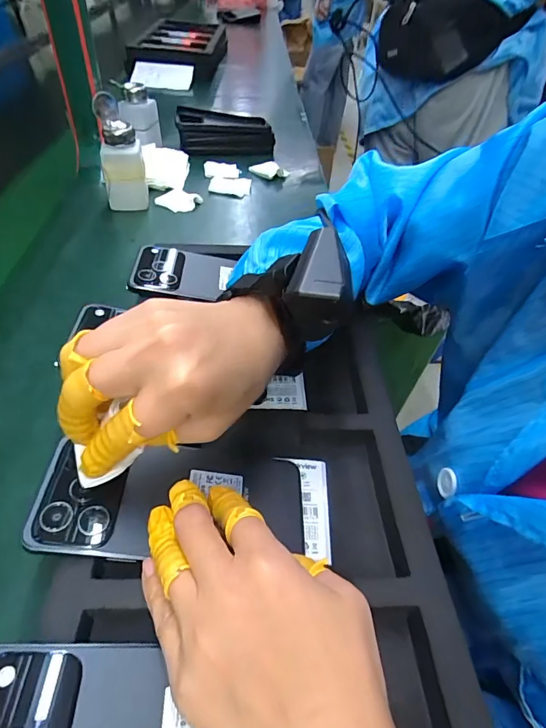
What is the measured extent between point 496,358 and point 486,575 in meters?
0.133

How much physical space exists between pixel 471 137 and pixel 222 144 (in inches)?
21.57

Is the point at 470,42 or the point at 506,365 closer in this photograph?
the point at 506,365

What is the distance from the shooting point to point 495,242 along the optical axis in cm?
25.5

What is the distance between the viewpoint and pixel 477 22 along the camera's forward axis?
0.763m

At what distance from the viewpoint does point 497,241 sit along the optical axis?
253 mm

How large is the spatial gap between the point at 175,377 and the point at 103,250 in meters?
0.386

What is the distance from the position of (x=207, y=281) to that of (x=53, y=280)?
0.190m

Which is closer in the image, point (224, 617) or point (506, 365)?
point (224, 617)

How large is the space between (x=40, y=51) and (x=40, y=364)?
4.222 ft

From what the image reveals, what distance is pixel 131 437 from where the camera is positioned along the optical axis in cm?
20.1

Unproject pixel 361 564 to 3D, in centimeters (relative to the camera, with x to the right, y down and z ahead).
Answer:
(5.5, 12.6, 26.4)

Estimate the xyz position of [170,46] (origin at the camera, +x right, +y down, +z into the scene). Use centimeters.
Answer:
(-26.5, -81.7, 105.8)

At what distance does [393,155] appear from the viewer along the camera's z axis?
1.012m

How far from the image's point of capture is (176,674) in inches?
6.85

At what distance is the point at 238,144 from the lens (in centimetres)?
71.4

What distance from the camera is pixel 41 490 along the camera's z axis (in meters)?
0.238

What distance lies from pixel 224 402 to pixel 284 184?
21.25 inches

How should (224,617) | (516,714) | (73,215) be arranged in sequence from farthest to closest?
(73,215) → (516,714) → (224,617)

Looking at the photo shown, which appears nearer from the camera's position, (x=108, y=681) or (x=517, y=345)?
(x=108, y=681)

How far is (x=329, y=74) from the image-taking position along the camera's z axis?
1.977 m

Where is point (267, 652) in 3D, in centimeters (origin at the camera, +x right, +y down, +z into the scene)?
(-0.2, 11.4, 16.5)

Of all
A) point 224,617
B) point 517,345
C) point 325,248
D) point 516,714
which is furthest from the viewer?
point 516,714
